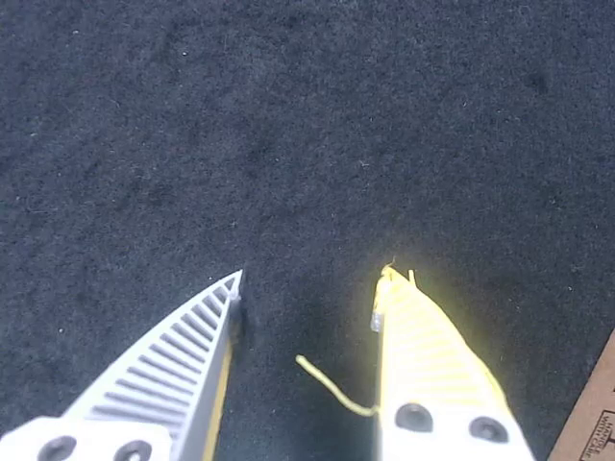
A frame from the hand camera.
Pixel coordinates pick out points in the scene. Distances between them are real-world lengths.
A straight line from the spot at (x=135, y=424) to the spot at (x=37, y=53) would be 16.6 centimeters long.
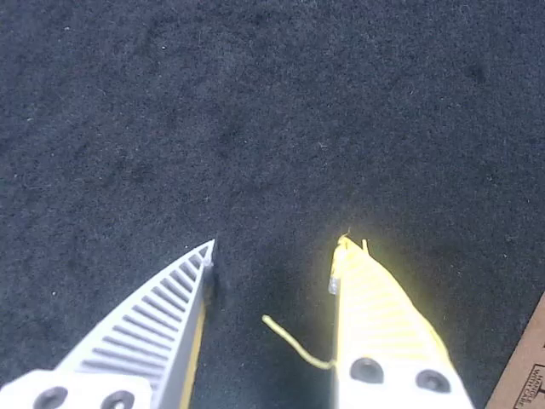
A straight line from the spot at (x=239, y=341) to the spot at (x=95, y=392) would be 9.9 centimeters long.
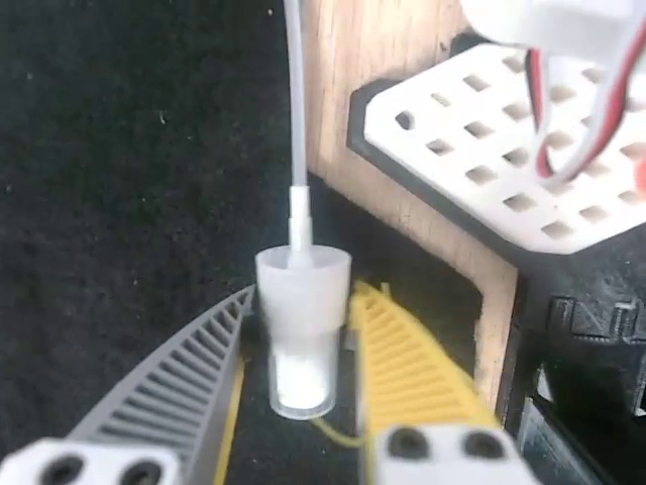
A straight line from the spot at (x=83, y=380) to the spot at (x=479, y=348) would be 12.2 centimeters long.
